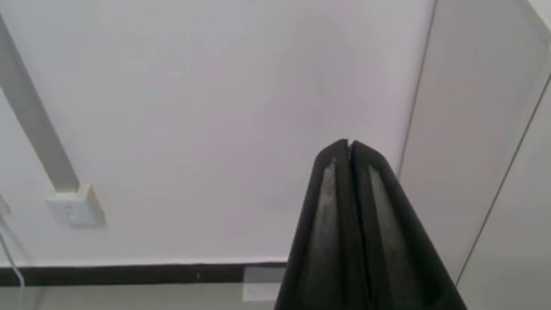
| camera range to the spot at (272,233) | 996 mm |
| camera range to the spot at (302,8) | 664 mm |
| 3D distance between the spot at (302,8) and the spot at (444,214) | 338 mm |
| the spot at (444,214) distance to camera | 619 mm |
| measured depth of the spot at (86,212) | 898 mm |
